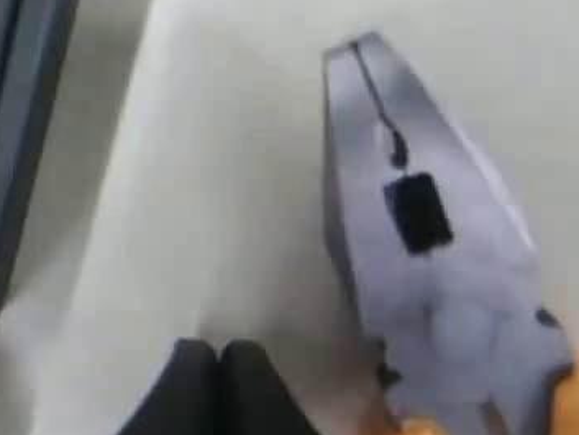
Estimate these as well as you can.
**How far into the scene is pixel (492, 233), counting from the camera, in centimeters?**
12.2 cm.

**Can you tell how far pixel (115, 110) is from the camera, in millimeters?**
119 mm.

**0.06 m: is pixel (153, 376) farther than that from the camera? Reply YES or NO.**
YES.

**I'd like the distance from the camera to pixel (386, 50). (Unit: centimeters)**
11.6 cm.

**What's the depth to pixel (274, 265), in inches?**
5.0 in.

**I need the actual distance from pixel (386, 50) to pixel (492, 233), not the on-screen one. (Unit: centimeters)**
3.1 cm.

